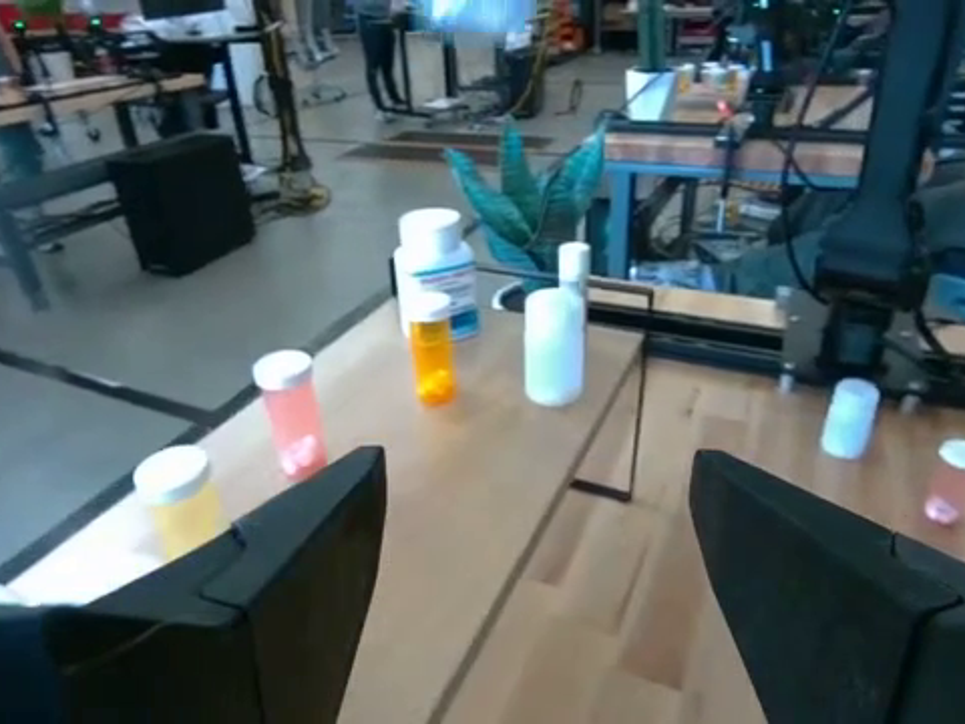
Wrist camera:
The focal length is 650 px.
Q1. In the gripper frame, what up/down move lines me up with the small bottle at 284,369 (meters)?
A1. 0.051 down

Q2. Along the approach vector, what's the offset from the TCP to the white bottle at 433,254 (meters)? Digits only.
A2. 0.321

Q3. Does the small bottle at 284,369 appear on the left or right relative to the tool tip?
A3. left

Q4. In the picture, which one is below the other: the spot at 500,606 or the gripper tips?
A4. The spot at 500,606.

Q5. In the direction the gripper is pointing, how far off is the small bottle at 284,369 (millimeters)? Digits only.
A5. 193

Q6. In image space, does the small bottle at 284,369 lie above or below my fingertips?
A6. Above.

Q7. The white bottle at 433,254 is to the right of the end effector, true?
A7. No.

